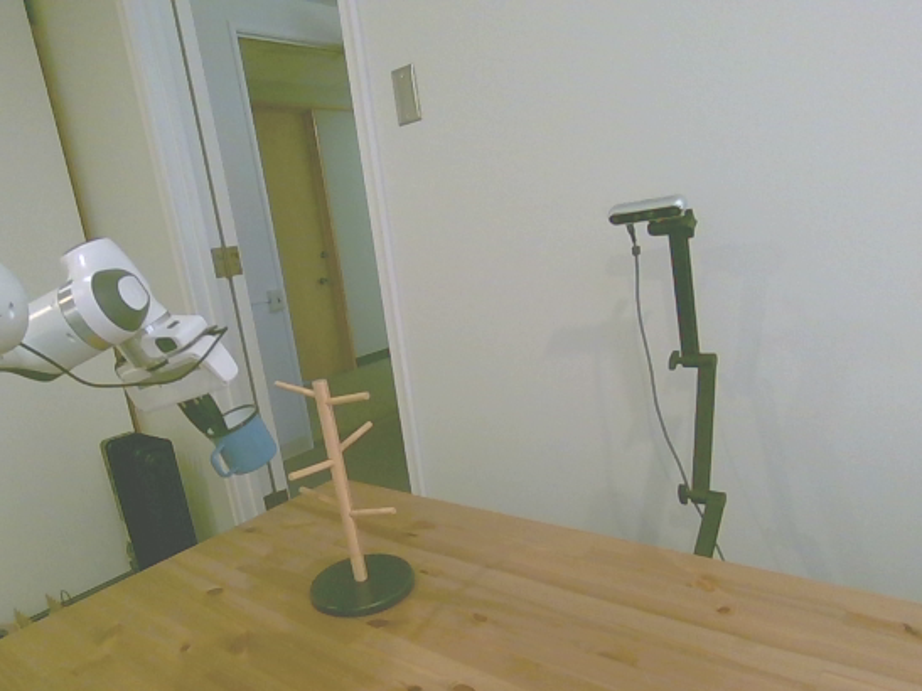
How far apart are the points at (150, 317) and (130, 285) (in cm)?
7.4
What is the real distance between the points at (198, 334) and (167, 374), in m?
0.092
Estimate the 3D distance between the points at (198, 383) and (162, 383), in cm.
6.6
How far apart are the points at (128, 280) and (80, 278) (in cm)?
5.8
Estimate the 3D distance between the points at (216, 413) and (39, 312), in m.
0.286
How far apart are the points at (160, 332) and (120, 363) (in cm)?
14.2
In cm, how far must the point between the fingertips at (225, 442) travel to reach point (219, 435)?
2.4
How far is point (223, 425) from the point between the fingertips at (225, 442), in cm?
3.0
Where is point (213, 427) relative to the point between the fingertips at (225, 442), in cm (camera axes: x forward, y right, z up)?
-2.9, -0.9, 2.5
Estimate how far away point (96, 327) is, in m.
0.829
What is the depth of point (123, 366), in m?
1.023
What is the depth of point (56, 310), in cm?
82.2
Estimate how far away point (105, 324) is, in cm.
82.9
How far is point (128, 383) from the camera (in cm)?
102.0
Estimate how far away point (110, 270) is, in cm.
85.5
